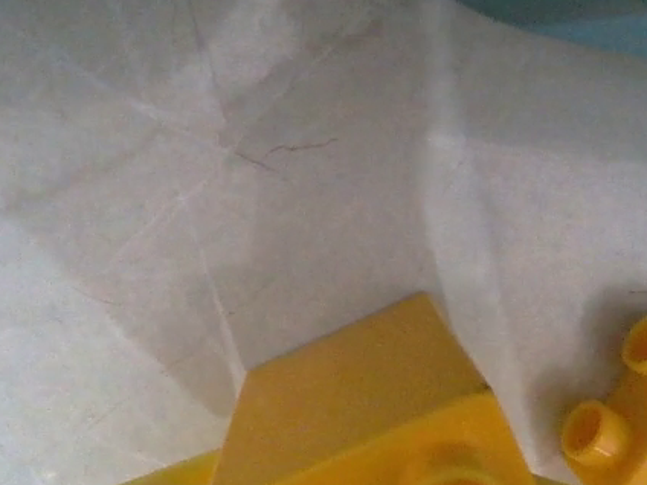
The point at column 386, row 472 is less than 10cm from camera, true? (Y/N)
Y
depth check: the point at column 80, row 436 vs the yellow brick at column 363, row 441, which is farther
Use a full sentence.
In terms of distance to the camera, between the point at column 80, row 436 and the yellow brick at column 363, row 441 the larger belongs to the point at column 80, row 436.
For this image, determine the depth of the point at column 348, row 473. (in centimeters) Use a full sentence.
Seen from the camera, the point at column 348, row 473 lies at a depth of 6.0cm.
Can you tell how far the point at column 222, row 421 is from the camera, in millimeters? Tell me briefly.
The depth of the point at column 222, row 421 is 96mm.
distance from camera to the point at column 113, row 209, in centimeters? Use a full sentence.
The estimated depth of the point at column 113, row 209 from the camera is 9.0cm.
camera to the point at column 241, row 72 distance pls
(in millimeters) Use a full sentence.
Seen from the camera, the point at column 241, row 72 lies at a depth of 87mm.
